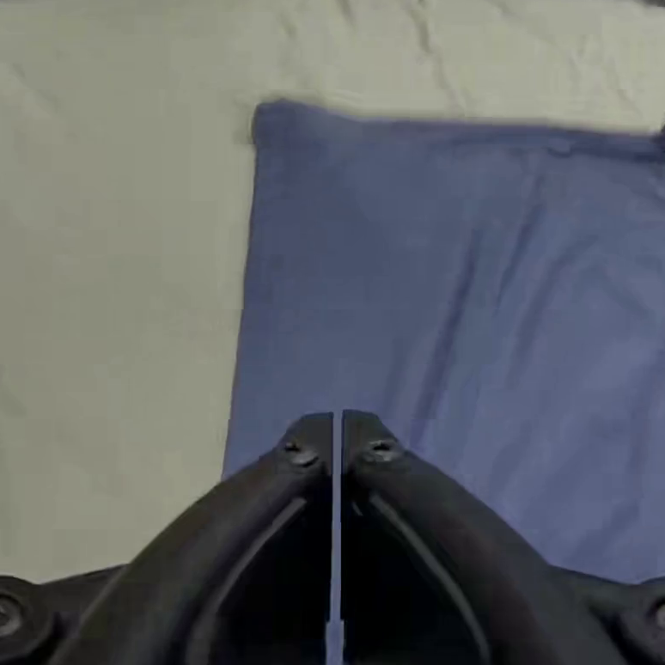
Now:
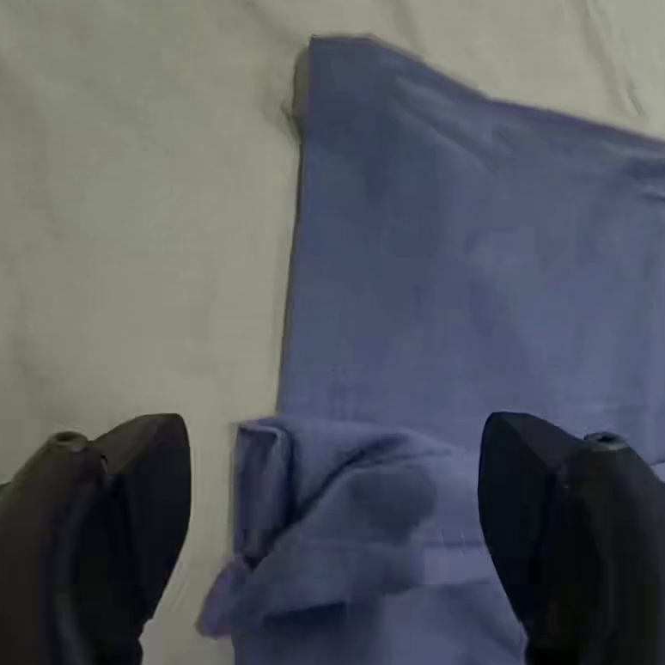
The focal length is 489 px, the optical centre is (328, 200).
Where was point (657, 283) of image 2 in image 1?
[476, 193]
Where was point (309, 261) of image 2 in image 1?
[260, 194]
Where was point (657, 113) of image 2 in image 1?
[492, 111]
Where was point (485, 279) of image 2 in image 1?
[352, 195]
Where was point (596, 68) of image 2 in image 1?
[445, 95]
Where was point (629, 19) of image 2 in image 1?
[484, 61]
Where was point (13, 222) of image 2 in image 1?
[114, 193]
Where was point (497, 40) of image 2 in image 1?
[372, 91]
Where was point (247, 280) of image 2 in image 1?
[230, 203]
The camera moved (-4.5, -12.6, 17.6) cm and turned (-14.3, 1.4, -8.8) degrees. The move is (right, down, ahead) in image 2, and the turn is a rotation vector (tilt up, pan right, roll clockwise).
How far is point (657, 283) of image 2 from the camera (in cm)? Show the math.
In image 1: (476, 193)
Lens distortion: too large to triangulate
Estimated depth ≈ 20.8 cm
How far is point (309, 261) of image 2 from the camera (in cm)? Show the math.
In image 1: (260, 194)
Lens distortion: small
Without the rotation = (260, 194) rotated by (14.3, -1.4, 8.8) degrees = (256, 57)
Parallax in y = 57 - 261 = -204 px
Pixels from centre = 57 - 200 = -143 px
Depth = (focal length × move down - pixels from centre × move ahead) / parallax = (489 × (-12.6) - (-143) × 17.6) / (-204) = (-6161.4 - (-2516.8)) / (-204) = -3644.6 / (-204) = 17.9 cm
